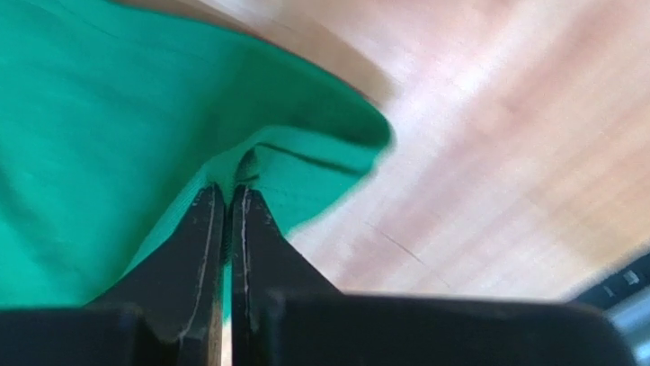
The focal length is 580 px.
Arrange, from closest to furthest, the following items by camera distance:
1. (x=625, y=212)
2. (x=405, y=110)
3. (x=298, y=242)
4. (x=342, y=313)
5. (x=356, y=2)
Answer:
1. (x=342, y=313)
2. (x=356, y=2)
3. (x=405, y=110)
4. (x=625, y=212)
5. (x=298, y=242)

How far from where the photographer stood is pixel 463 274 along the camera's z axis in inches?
9.10

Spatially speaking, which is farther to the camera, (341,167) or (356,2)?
(341,167)

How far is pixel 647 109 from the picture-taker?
7.01 inches

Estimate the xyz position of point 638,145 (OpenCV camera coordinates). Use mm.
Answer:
(91, -12, 186)

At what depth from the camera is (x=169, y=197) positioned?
0.209m

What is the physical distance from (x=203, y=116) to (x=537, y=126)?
0.334ft

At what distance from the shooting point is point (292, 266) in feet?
0.304

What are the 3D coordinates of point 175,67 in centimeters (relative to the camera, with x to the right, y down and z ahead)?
(-4.7, -3.6, 17.5)

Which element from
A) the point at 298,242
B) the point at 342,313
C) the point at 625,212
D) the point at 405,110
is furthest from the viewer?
the point at 298,242

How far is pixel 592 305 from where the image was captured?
0.239 m

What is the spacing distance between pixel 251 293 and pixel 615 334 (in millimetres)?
50

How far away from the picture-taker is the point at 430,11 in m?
0.161

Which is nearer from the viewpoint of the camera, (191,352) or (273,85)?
(191,352)

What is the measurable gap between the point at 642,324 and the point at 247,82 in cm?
18.0

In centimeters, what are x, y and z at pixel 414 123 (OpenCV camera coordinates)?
(2.7, -1.9, 18.7)

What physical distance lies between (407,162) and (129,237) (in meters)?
0.111

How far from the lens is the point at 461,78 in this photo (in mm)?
175

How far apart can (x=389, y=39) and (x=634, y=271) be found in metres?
0.140

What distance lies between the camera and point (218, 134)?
0.621ft

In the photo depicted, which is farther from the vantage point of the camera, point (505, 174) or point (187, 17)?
point (505, 174)

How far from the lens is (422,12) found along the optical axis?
0.161m

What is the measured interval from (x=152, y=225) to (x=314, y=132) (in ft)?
0.256
